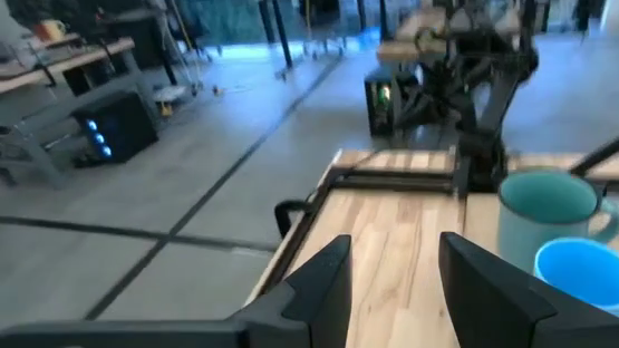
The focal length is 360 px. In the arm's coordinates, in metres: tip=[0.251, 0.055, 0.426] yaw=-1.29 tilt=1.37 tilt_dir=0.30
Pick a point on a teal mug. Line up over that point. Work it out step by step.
Teal mug: at (551, 201)
Where the gripper would land: below the image
Error right in the image ~ 0.219 m
Error up in the image ~ 0.308 m
Image right, in the arm's axes = (cos(yaw), sin(yaw)) = (cos(-1.29), sin(-1.29)) = (0.277, -0.961)
Image up, in the arm's axes = (-sin(yaw), cos(yaw)) = (0.961, 0.277)
Move = error right * image right + error up * image up = 0.219 * (0.277, -0.961) + 0.308 * (0.961, 0.277) = (0.357, -0.125) m
New position = tip + move = (0.251, 0.055) + (0.357, -0.125) = (0.608, -0.070) m
Length of the move = sqrt(0.357**2 + (-0.125)**2) = 0.378 m
Already lined up (within 0.02 m)? 0.378 >= 0.02, so no
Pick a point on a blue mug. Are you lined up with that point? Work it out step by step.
Blue mug: at (581, 267)
Where the gripper would land: below the image
Error right in the image ~ 0.197 m
Error up in the image ~ 0.189 m
Image right, in the arm's axes = (cos(yaw), sin(yaw)) = (cos(-1.29), sin(-1.29)) = (0.277, -0.961)
Image up, in the arm's axes = (-sin(yaw), cos(yaw)) = (0.961, 0.277)
Move = error right * image right + error up * image up = 0.197 * (0.277, -0.961) + 0.189 * (0.961, 0.277) = (0.236, -0.137) m
New position = tip + move = (0.251, 0.055) + (0.236, -0.137) = (0.487, -0.082) m
Length of the move = sqrt(0.236**2 + (-0.137)**2) = 0.273 m
Lined up (within 0.02 m)? 0.273 >= 0.02, so no
